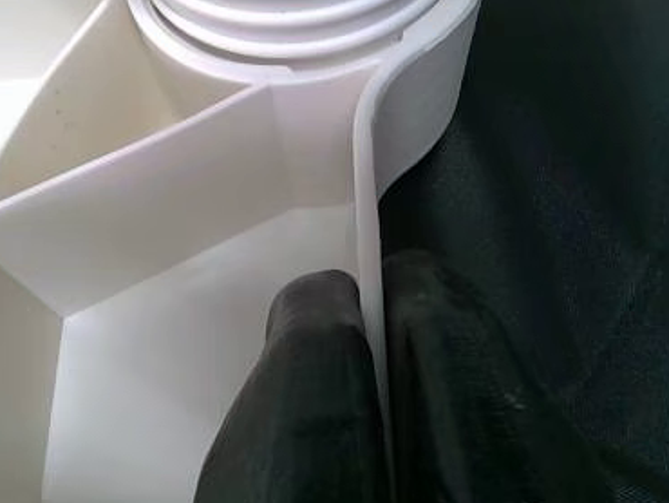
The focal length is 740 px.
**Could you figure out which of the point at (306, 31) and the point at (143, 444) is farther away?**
point at (143, 444)

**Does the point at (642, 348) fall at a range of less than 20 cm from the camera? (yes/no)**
yes

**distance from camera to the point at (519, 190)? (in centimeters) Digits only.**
14.6

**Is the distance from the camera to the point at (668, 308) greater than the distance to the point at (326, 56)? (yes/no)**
yes

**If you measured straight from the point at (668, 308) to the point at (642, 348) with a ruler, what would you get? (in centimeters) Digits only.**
0.9

